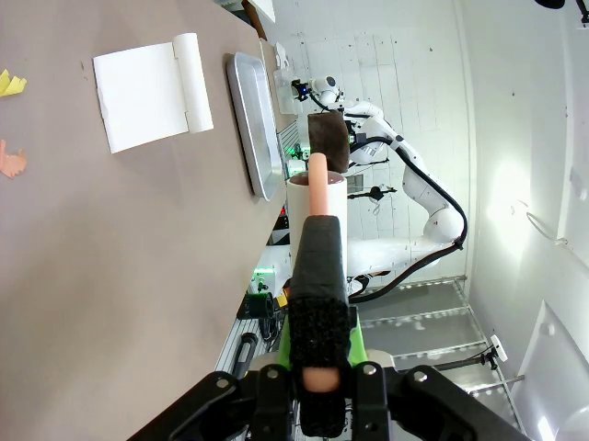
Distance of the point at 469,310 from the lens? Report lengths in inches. I'd estimate 146.4 in.
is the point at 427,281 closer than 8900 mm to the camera Yes.
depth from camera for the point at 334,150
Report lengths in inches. The depth is 33.9 in.
